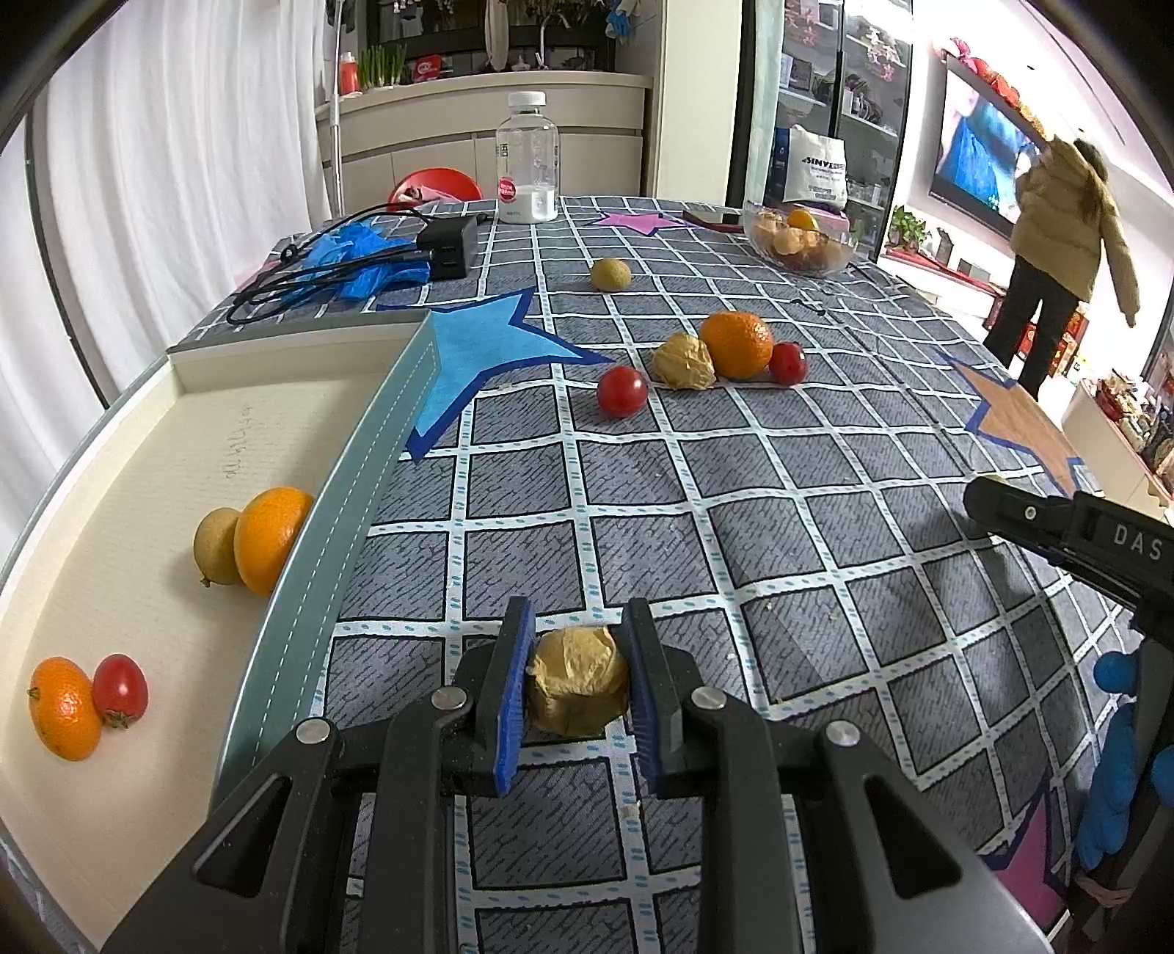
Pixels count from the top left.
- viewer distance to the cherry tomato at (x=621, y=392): 18 cm.
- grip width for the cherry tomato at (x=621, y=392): 2 cm.
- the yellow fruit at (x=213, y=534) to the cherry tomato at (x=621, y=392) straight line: 16 cm.
